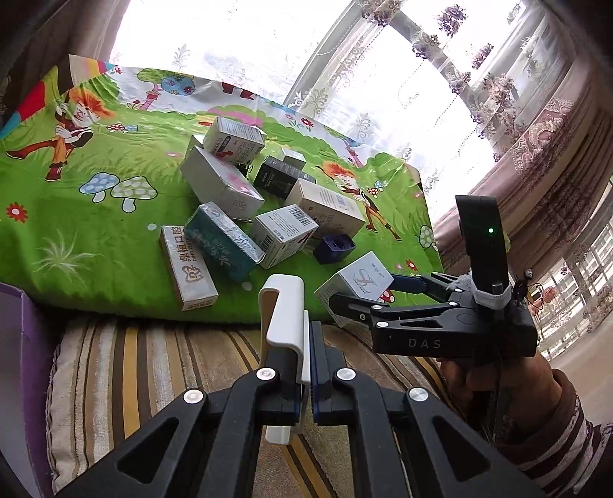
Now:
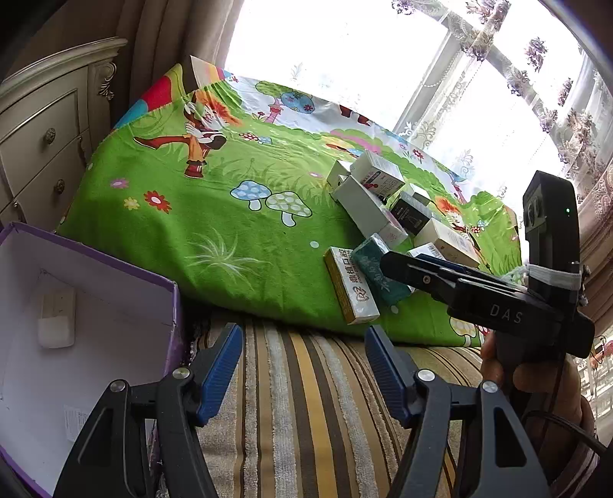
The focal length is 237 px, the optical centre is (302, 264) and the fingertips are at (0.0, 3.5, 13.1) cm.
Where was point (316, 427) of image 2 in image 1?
[130, 433]
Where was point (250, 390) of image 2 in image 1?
[78, 396]
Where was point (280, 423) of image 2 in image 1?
[99, 430]
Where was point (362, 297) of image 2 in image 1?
[194, 276]
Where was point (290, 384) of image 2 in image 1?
[110, 387]
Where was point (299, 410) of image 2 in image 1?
[115, 416]
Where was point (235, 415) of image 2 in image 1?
[69, 422]
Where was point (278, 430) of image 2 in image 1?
[97, 437]
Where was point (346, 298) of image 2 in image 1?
[175, 281]
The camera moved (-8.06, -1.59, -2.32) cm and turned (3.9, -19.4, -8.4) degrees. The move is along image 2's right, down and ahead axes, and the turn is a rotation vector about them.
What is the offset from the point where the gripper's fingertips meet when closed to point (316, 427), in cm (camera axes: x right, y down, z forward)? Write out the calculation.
Match in image 1: (130, 433)
Lens distortion: too large to triangulate
Depth by eye ≈ 11.8 cm
Right of the camera ≈ 0.8 cm
Down from the camera ≈ 9.8 cm
Offset = (right, down, depth) − fingertips = (0.8, 9.8, 11.8) − (0.0, 3.5, 13.1) = (0.8, 6.3, -1.3) cm
Between the fingers? no
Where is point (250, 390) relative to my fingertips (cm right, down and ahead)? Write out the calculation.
Match in image 1: (78, 396)
Lens distortion: too large to triangulate
Depth by eye ≈ 13.8 cm
Right of the camera ≈ -3.4 cm
Down from the camera ≈ 8.4 cm
Offset = (right, down, depth) − fingertips = (-3.4, 8.4, 13.8) − (0.0, 3.5, 13.1) = (-3.4, 4.9, 0.7) cm
Between the fingers? no
